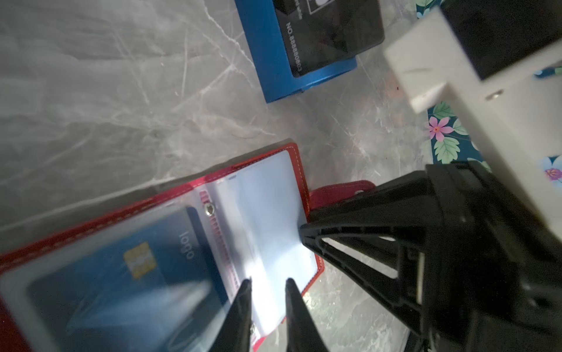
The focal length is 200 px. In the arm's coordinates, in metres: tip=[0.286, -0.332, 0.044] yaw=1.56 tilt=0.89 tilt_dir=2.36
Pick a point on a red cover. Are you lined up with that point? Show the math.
Red cover: pixel (112, 219)
Where the gripper would land, going straight down: (244, 273)
Gap right in the image: about -0.062 m
Gap up in the image: about 0.032 m
Image right, in the arm's axes = (cos(yaw), sin(yaw)) = (cos(1.56), sin(1.56)) = (0.011, 1.000)
Image up, in the arm's axes = (-sin(yaw), cos(yaw)) = (-1.000, 0.011)
Move = gap right * image right + gap up * image up = -0.062 * (0.011, 1.000) + 0.032 * (-1.000, 0.011) = (-0.033, -0.062) m
Goal = tip + move = (0.286, -0.332) + (-0.033, -0.062) = (0.253, -0.394) m
Distance to move = sqrt((-0.033)^2 + (-0.062)^2) = 0.070 m
Lined up (within 0.02 m)? 0.070 >= 0.02, so no
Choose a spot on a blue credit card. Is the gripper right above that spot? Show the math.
Blue credit card: pixel (139, 296)
Where the gripper would land, going straight down: (244, 273)
Gap right in the image: about -0.051 m
Gap up in the image: about 0.001 m
Image right, in the arm's axes = (cos(yaw), sin(yaw)) = (cos(1.56), sin(1.56)) = (0.011, 1.000)
Image up, in the arm's axes = (-sin(yaw), cos(yaw)) = (-1.000, 0.011)
Move = gap right * image right + gap up * image up = -0.051 * (0.011, 1.000) + 0.001 * (-1.000, 0.011) = (-0.002, -0.051) m
Goal = tip + move = (0.286, -0.332) + (-0.002, -0.051) = (0.284, -0.383) m
Distance to move = sqrt((-0.002)^2 + (-0.051)^2) = 0.051 m
Lined up (within 0.02 m)? 0.051 >= 0.02, so no
